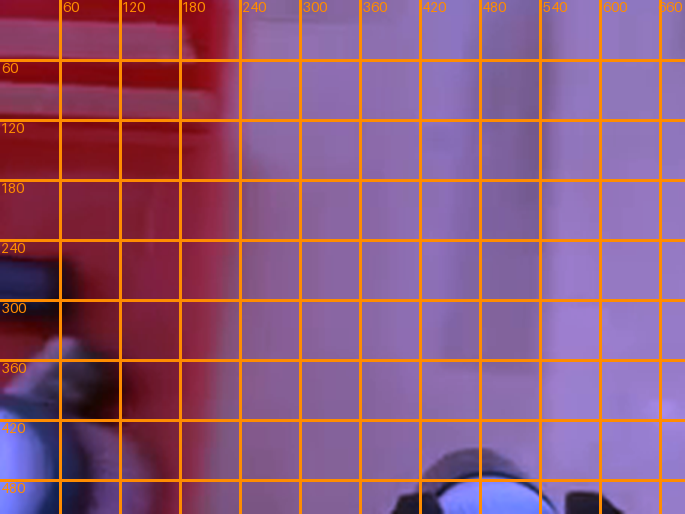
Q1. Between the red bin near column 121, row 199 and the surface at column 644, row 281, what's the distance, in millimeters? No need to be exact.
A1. 145

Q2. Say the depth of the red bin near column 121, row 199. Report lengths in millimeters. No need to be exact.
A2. 278

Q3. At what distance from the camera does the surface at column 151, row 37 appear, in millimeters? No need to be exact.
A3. 249

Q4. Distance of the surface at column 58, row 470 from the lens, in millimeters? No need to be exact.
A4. 178

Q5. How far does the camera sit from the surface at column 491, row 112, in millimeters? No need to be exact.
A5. 276

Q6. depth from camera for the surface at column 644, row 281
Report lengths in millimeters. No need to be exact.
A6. 256

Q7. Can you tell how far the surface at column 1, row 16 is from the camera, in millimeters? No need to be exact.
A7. 249

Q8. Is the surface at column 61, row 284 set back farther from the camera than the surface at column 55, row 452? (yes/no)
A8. yes

